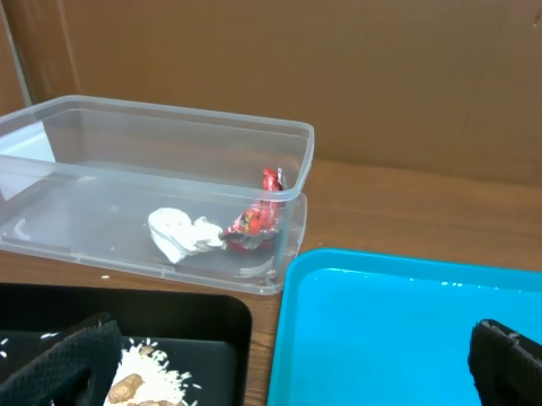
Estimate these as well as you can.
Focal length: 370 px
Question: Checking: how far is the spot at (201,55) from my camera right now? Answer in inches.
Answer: roughly 22 in

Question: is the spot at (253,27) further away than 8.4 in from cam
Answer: yes

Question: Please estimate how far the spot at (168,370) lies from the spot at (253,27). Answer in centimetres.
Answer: roughly 45 cm

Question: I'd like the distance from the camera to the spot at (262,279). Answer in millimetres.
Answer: roughly 340 mm

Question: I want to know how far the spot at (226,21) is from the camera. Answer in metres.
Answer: roughly 0.53 m

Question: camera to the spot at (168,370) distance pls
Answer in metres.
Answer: roughly 0.26 m

